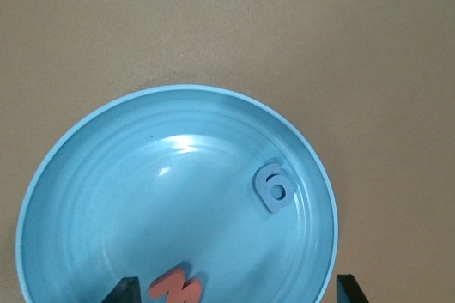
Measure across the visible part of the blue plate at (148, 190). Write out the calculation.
Actual size ≈ 19.6 cm
Edge pixels: (18, 224), (336, 224)
Size in the image = 336 − 18 = 318 px
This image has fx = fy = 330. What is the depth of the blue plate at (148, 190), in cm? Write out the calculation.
Distance = focal length × actual size / size in the image = 330 × 19.6 / 318 = 20.3 cm
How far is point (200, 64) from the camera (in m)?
0.229
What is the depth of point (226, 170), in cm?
23.4
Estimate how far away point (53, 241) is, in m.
0.204
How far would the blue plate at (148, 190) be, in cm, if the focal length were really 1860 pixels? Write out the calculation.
Distance = focal length × actual size / size in the image = 1860 × 19.6 / 318 = 114.6 cm
